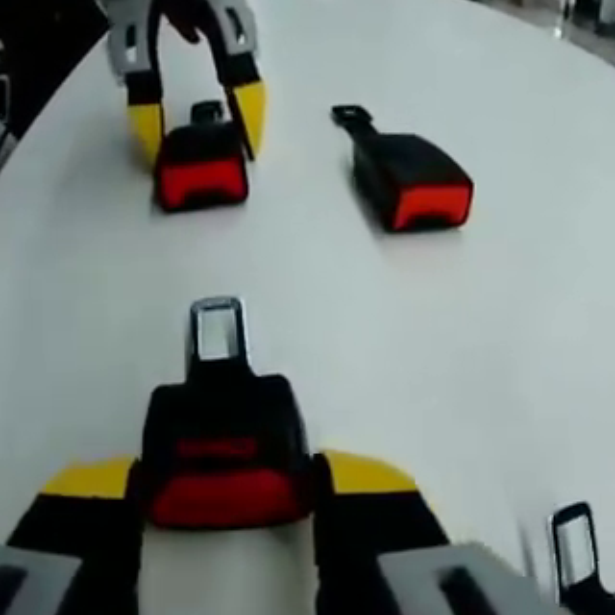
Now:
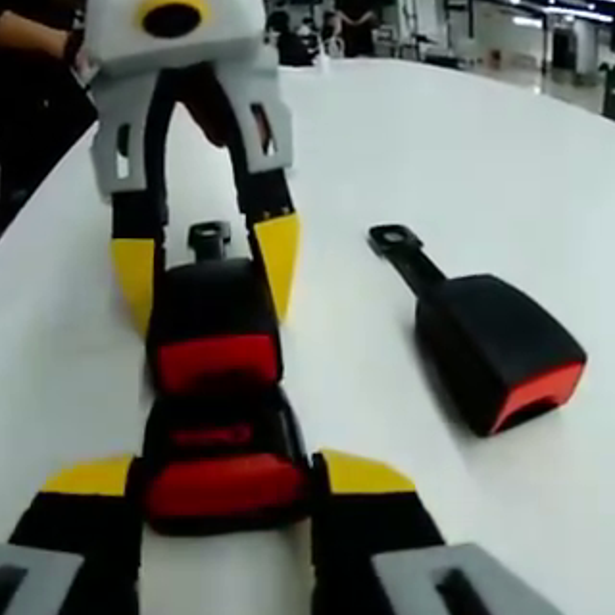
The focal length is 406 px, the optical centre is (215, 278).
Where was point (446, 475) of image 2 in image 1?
[362, 253]
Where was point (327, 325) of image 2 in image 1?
[288, 163]
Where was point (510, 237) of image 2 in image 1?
[456, 123]
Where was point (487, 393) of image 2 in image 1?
[390, 195]
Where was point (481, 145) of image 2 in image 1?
[458, 59]
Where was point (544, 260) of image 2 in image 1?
[482, 142]
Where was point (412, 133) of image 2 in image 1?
[395, 44]
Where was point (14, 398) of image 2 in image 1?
[54, 217]
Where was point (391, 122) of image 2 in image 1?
[379, 34]
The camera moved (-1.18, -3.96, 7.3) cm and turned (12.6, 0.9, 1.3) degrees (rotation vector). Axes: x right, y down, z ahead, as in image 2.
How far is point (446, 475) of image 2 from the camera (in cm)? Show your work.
Same point in image 1: (362, 253)
Lens distortion: too large to triangulate
Depth by eye ≈ 10.9 cm
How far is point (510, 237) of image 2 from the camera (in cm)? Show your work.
Same point in image 1: (456, 123)
Lens distortion: too large to triangulate
Depth by eye ≈ 22.2 cm
